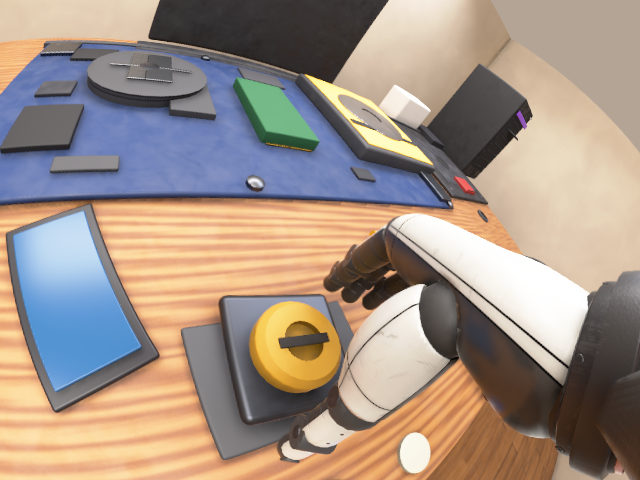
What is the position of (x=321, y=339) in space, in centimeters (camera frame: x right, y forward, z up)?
(0.1, 24.9, -9.3)

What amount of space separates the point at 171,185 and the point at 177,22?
2.335 ft

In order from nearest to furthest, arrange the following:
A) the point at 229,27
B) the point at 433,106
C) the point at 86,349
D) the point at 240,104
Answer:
the point at 86,349
the point at 240,104
the point at 229,27
the point at 433,106

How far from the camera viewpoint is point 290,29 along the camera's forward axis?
0.788m

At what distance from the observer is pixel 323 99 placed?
0.744 metres

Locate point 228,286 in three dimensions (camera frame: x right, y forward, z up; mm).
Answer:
(-102, 294, -52)

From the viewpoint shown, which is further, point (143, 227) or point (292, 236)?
point (292, 236)

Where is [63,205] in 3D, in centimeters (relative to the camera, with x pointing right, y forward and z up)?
(-30.4, 22.7, 4.1)

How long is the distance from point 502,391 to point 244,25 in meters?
1.047

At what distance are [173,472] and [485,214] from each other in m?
1.369

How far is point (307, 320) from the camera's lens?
25.7 centimetres

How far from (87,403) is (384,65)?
2.084 metres

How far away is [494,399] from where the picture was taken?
65mm

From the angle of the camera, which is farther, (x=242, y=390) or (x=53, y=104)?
(x=53, y=104)

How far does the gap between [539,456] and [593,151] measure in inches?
98.71

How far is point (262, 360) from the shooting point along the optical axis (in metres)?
0.216

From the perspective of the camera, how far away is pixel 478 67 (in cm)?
116.1

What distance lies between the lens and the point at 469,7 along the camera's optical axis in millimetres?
1313

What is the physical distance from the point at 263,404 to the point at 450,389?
1.009 feet

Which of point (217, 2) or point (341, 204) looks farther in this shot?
point (217, 2)

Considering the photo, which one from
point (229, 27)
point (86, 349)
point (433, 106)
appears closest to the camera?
point (86, 349)

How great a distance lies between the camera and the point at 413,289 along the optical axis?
105mm

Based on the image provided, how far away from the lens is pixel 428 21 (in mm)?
1371
